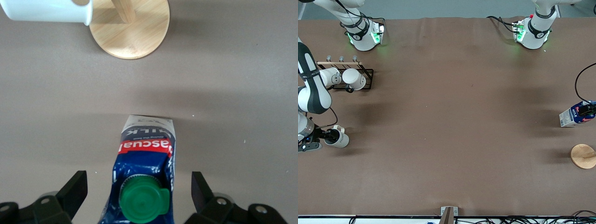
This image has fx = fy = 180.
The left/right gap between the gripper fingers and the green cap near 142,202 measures 5 mm to the right.
